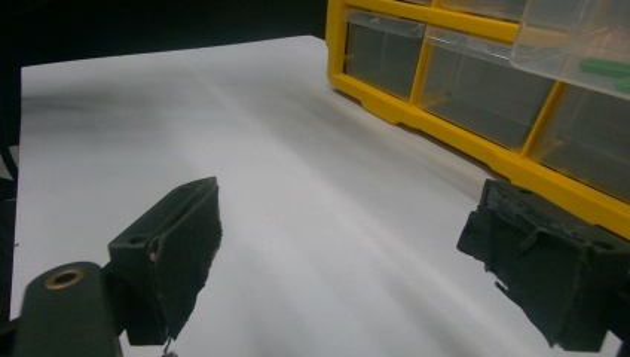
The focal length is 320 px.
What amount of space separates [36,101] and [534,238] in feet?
1.681

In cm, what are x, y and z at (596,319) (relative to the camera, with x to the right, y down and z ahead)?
(5.8, 2.9, 6.6)

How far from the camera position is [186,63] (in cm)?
51.7

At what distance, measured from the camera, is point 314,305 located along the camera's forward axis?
179 millimetres

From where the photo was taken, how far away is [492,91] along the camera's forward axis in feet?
0.905

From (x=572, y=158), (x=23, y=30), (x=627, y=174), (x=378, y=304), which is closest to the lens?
(x=378, y=304)

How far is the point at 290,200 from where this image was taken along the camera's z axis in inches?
9.93

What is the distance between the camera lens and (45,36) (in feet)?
1.554

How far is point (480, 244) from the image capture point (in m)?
0.093

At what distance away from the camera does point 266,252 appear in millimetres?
210

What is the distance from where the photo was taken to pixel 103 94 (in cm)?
41.2

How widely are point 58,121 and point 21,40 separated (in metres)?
0.226

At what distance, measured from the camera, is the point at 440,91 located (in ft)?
1.036

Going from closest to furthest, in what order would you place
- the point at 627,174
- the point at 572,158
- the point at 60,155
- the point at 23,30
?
the point at 627,174 → the point at 572,158 → the point at 60,155 → the point at 23,30

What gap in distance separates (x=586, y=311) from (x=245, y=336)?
0.144 meters

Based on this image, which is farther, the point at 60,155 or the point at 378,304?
the point at 60,155

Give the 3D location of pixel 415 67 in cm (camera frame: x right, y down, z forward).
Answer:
(10.3, -11.3, 33.0)

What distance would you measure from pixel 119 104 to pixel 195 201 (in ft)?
1.255

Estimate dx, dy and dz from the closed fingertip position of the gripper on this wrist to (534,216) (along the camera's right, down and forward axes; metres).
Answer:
(0.043, 0.003, -0.037)

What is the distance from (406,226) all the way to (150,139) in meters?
0.258

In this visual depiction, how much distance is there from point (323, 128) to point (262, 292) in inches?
8.16

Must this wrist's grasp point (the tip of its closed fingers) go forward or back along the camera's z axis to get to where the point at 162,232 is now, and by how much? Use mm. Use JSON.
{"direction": "back", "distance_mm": 47}

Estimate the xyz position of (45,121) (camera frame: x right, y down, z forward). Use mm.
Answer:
(-294, -62, 350)

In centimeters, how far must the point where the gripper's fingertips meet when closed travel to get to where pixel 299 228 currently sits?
12.0

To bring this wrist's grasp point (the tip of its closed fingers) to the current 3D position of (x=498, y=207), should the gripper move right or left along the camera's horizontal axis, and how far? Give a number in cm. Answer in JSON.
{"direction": "right", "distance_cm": 4.0}

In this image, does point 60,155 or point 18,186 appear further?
point 60,155

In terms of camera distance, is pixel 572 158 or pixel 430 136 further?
pixel 430 136
